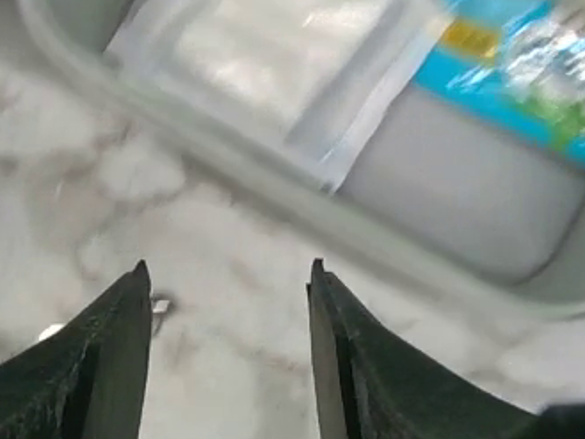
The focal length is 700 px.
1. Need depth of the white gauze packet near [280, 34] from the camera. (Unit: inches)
11 inches
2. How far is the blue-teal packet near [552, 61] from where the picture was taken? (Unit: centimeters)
26 centimeters
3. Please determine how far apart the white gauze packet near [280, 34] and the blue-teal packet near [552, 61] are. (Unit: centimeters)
10 centimeters
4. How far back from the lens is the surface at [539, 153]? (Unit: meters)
0.29 meters
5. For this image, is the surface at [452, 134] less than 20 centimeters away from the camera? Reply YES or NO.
NO
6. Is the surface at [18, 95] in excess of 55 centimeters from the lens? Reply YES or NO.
NO
